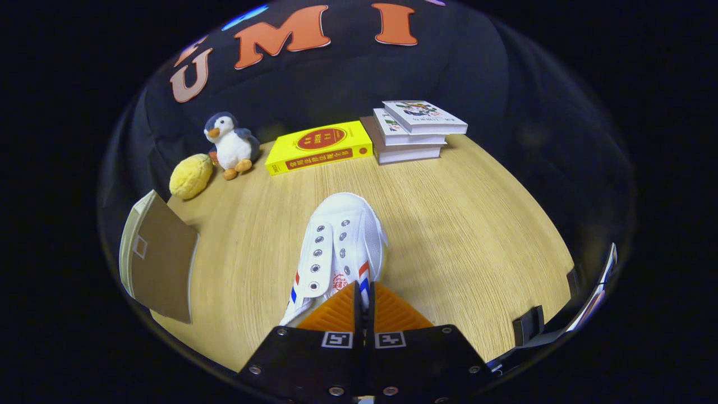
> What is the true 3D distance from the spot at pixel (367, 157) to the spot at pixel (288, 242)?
Approx. 0.284 m
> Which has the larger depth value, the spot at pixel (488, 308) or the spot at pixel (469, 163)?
The spot at pixel (469, 163)
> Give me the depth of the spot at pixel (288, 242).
Approx. 0.281 m
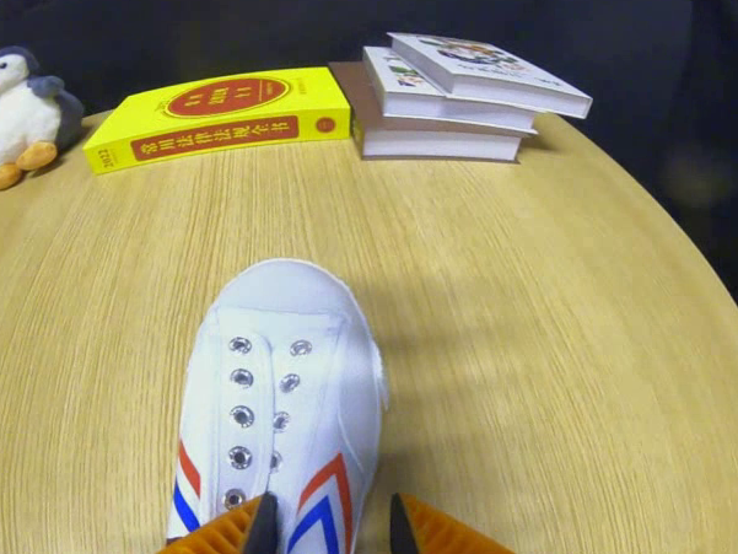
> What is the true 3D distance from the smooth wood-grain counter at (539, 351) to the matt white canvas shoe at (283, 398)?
Approx. 0.152 m
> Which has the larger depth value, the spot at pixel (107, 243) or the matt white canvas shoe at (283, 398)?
The spot at pixel (107, 243)
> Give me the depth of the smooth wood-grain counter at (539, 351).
Approx. 0.216 m
